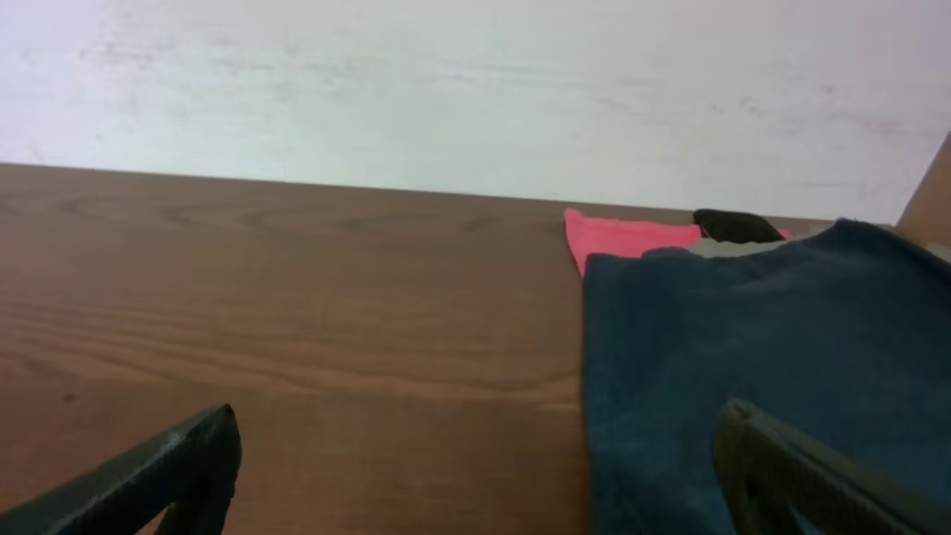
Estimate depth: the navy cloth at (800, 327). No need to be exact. That's 32 centimetres.
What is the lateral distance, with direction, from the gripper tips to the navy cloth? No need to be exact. 22 centimetres to the right, more or less.
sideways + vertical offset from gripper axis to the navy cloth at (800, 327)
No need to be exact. Go 22 centimetres to the right and 10 centimetres down.
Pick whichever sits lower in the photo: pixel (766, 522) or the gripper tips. In the photo, pixel (766, 522) appears lower than the gripper tips.
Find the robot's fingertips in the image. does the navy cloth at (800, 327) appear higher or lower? In the image, the navy cloth at (800, 327) appears higher than the robot's fingertips.
